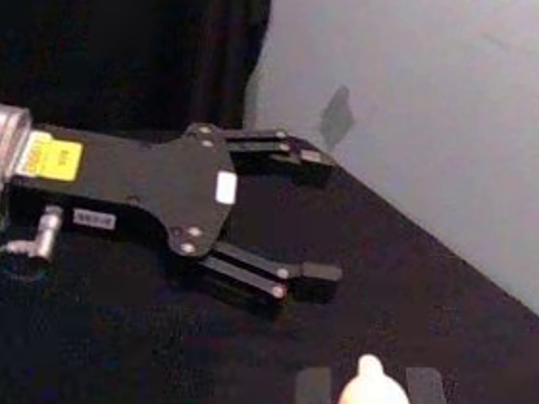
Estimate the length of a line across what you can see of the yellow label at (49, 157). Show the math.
True size ≈ 2.4 cm
Edges: (26, 151), (80, 165)
Size in pixels = √((80 - 26)² + (165 - 151)²) = 56 px
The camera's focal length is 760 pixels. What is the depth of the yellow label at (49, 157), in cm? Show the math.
Depth = focal length · true size / size in pixels = 760 · 2.4 / 56 = 32.6 cm
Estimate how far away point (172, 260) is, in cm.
32.1
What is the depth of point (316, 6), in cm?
86.5
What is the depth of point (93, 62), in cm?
93.6
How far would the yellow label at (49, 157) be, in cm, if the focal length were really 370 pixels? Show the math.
Depth = focal length · true size / size in pixels = 370 · 2.4 / 56 = 15.9 cm
